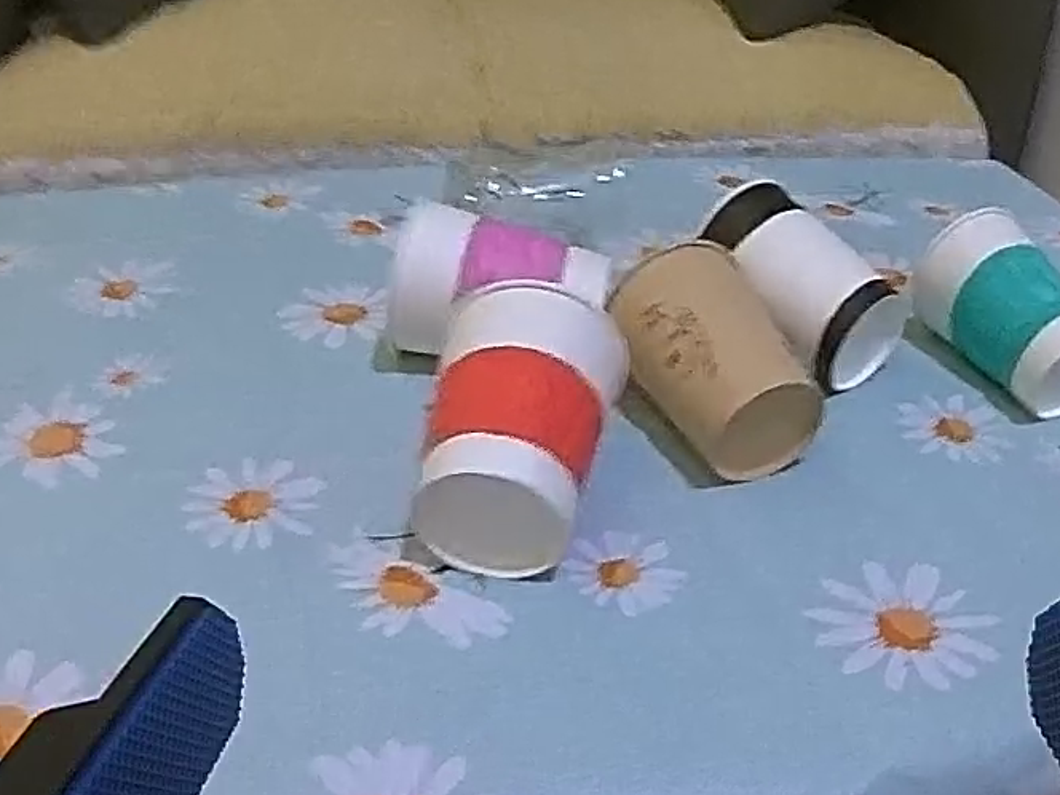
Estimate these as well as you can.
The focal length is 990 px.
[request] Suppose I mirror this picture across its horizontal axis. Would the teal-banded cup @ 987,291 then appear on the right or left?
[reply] right
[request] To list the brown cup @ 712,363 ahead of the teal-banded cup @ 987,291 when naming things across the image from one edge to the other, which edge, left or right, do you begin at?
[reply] left
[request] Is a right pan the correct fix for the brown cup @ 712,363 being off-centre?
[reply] yes
